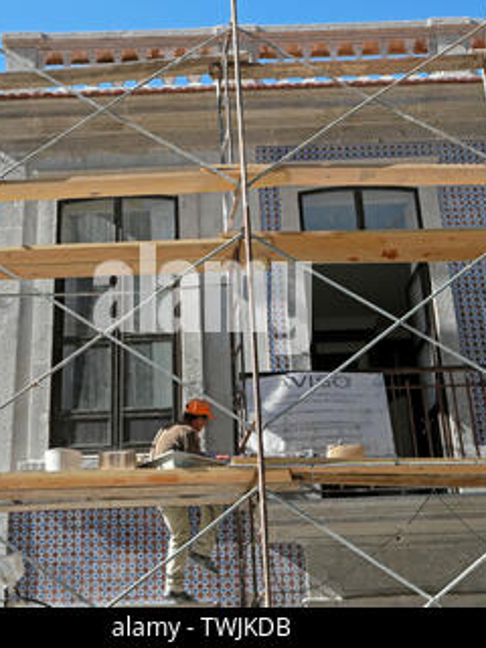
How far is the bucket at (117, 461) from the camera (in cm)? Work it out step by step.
Endpoints: (98, 460), (137, 459)
Real span ≈ 29.8 cm
Apparent span = sqrt((137 - 98)^2 + (460 - 459)^2) = 39 px
Focal length ≈ 1090 px
Distance = focal length * real span / apparent span = 1090 * 29.8 / 39 = 832.9 cm
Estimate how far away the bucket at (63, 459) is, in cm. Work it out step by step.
Endpoints: (43, 460), (82, 458)
Real span ≈ 31.5 cm
Apparent span = sqrt((82 - 43)^2 + (460 - 458)^2) = 39 px
Distance = focal length * real span / apparent span = 1090 * 31.5 / 39 = 880.4 cm
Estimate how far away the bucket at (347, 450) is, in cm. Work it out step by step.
Endpoints: (325, 452), (363, 451)
Real span ≈ 31.0 cm
Apparent span = sqrt((363 - 325)^2 + (452 - 451)^2) = 38 px
Distance = focal length * real span / apparent span = 1090 * 31.0 / 38 = 889.2 cm
